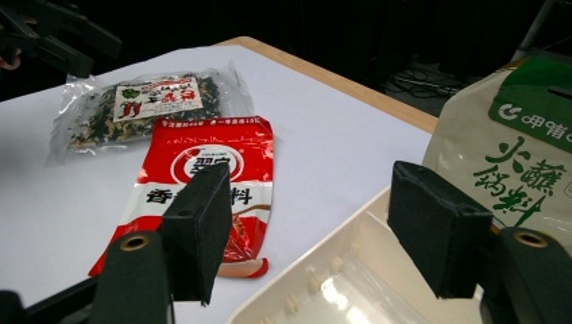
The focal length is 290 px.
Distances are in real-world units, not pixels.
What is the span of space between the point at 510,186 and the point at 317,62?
164.1cm

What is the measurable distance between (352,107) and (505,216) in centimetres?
27.3

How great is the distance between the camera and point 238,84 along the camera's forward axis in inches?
19.39

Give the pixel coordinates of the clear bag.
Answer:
(135, 112)

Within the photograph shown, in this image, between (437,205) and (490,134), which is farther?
(490,134)

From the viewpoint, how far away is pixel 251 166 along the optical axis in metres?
0.349

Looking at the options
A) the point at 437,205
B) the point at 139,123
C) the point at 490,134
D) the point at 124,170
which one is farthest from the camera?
the point at 139,123

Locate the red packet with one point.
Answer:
(208, 168)

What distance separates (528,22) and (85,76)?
2.054 meters

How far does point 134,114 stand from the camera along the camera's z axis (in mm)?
406

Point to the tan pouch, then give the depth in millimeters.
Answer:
[513,155], 206 millimeters

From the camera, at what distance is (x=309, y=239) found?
282mm

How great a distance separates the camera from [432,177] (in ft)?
0.283

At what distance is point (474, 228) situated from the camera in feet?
0.220

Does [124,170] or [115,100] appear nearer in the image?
[124,170]

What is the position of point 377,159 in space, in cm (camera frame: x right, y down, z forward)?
(11.4, -0.3, 36.5)

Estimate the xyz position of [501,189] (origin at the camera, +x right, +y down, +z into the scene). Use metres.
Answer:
(0.161, 0.021, 0.217)

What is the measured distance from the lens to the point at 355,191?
1.072 feet

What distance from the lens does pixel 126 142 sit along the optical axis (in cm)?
38.0

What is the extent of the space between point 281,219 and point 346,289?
0.304 feet
